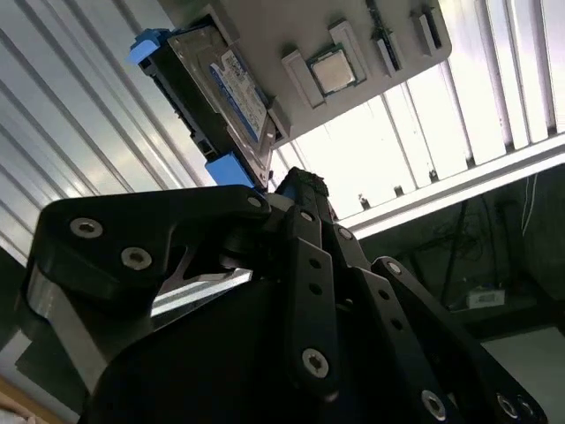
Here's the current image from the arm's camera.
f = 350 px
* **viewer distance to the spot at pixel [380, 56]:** 12 inches.
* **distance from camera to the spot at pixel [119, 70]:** 13 inches.
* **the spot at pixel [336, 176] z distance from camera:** 15 inches.
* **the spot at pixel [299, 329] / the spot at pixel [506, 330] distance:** 74 inches.
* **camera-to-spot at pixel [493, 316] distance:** 64 inches.
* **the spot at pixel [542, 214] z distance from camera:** 53 inches.
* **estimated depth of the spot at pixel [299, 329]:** 3 inches.
